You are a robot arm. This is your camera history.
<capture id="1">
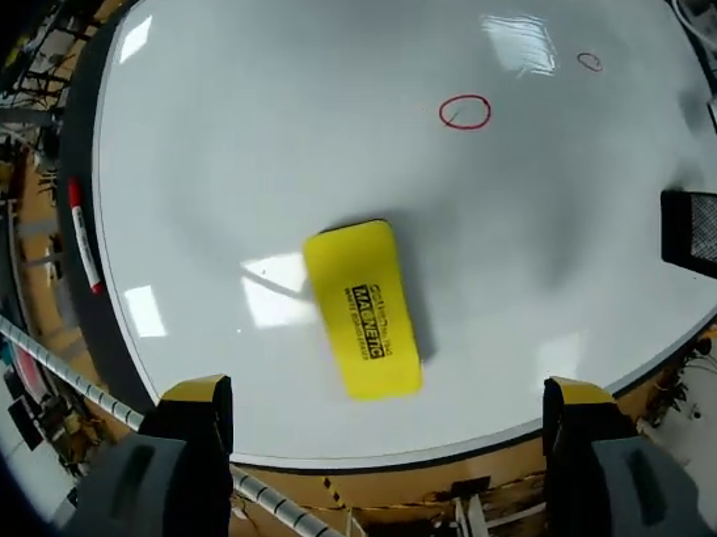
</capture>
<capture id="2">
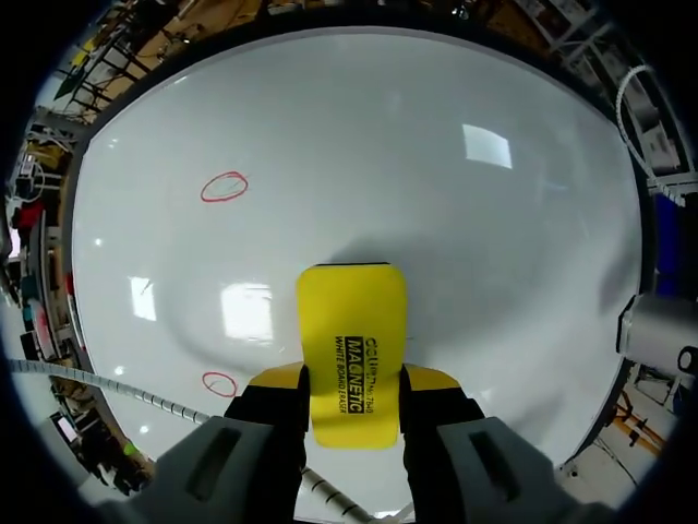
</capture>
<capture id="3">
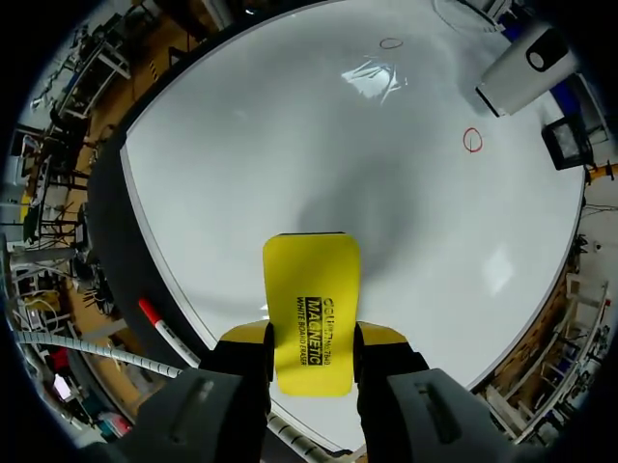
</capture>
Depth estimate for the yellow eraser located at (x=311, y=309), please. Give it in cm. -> 9.4
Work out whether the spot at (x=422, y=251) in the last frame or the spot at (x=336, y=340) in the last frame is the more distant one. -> spot at (x=422, y=251) in the last frame
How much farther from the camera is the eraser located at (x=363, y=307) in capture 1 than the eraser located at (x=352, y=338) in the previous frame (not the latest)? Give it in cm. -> 5.9
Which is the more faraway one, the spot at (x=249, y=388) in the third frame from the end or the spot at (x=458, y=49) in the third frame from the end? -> spot at (x=249, y=388) in the third frame from the end
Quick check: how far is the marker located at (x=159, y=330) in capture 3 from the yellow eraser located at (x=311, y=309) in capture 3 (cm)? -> 21.4
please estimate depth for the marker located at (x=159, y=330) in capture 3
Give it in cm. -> 17.2
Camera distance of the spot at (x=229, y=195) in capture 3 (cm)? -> 16.7
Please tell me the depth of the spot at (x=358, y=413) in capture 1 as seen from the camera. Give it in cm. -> 19.8
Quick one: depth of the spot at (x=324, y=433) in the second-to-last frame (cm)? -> 9.6
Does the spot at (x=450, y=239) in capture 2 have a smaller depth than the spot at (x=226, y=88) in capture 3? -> Yep.
